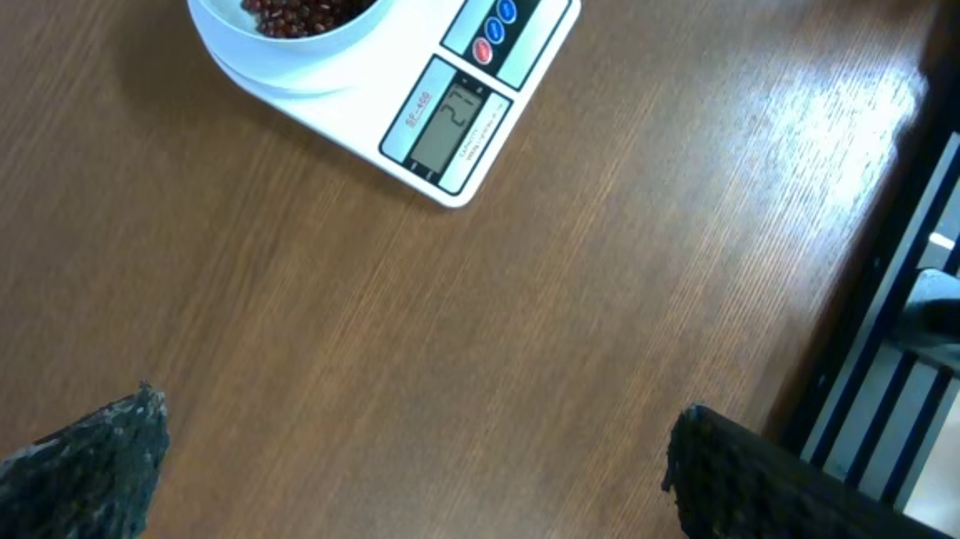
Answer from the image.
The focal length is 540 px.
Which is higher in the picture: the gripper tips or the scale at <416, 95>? The scale at <416, 95> is higher in the picture.
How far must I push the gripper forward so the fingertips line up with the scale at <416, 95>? 255 millimeters along the approach axis.
